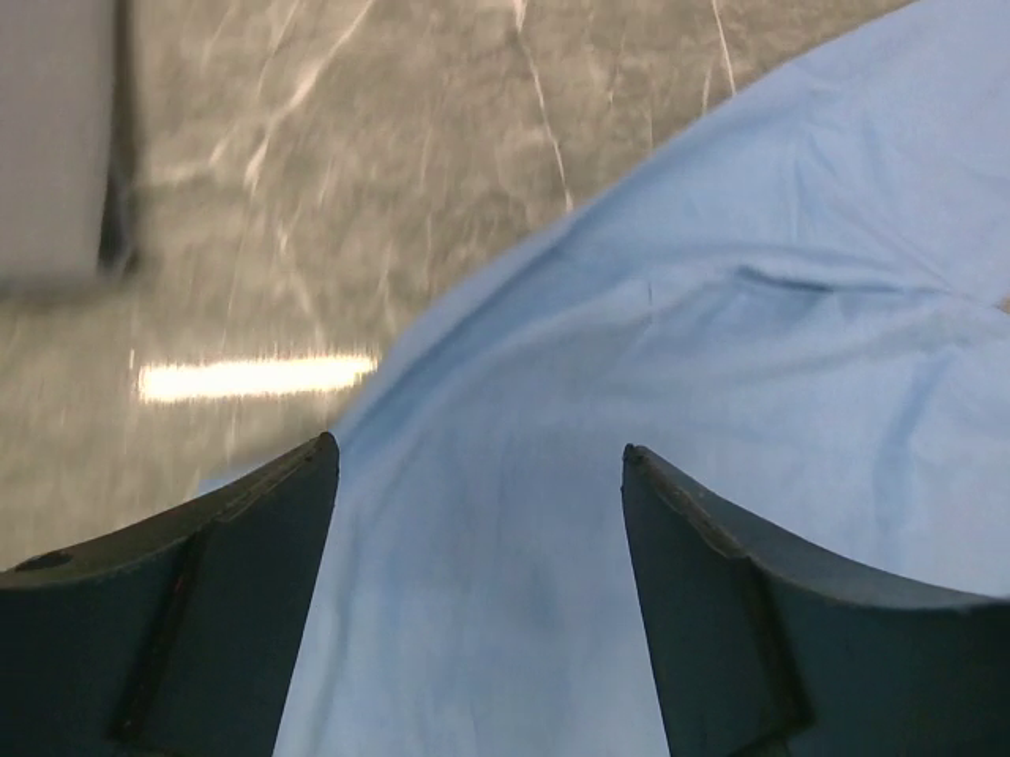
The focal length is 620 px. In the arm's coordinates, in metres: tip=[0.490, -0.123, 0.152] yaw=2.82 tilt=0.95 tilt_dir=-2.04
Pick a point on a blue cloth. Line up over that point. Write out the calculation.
Blue cloth: pixel (769, 311)
Where the gripper would land: (432, 437)
Offset right in the image ≈ 0.166 m
Offset up in the image ≈ 0.064 m
Image right, in the arm's axes = (cos(yaw), sin(yaw)) = (cos(2.82), sin(2.82)) = (-0.949, 0.316)
Image up, in the arm's axes = (-sin(yaw), cos(yaw)) = (-0.316, -0.949)
Move = offset right × image right + offset up × image up = 0.166 × (-0.949, 0.316) + 0.064 × (-0.316, -0.949) = (-0.178, -0.008) m
Target = tip + move = (0.490, -0.123) + (-0.178, -0.008) = (0.312, -0.131) m
Length of the move = √((-0.178)² + (-0.008)²) = 0.178 m
Already lined up (within 0.02 m)? 0.178 ≥ 0.02, so no
